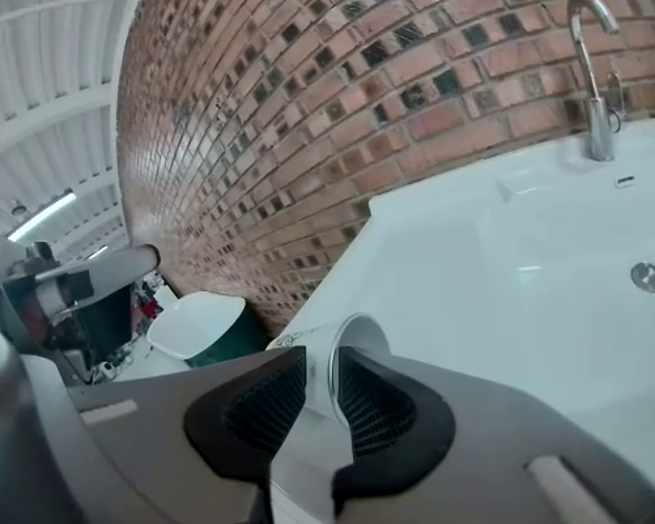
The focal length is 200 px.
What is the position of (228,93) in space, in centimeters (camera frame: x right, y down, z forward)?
(-31.7, -53.9, 46.4)

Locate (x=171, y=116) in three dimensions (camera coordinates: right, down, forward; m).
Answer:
(-0.732, -0.677, 0.636)

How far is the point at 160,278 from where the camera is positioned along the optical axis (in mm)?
2653

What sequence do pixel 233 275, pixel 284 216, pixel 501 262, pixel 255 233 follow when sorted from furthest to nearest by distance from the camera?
pixel 233 275 > pixel 255 233 > pixel 284 216 > pixel 501 262

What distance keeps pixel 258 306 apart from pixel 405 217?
115.8 cm

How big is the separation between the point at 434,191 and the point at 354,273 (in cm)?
25.4

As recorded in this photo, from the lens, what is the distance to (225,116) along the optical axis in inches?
20.60

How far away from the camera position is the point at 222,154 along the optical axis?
0.63 meters

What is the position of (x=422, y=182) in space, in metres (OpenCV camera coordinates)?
(0.214, -0.175, 0.395)

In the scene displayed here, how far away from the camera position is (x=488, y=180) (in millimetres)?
290

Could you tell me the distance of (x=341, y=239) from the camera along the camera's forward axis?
60.9 cm

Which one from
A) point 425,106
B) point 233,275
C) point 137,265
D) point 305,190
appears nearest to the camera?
point 137,265

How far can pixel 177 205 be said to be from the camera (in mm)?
1080

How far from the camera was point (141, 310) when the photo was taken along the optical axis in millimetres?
2562

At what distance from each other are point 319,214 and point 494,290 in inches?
19.69

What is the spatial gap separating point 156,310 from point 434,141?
4.11 metres

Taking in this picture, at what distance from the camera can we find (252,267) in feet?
3.25

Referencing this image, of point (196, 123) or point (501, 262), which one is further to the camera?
point (196, 123)

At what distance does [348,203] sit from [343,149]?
143mm

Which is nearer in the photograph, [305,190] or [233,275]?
[305,190]

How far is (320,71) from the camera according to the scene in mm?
338

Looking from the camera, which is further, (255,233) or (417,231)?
(255,233)

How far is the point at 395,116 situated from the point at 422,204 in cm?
19.6
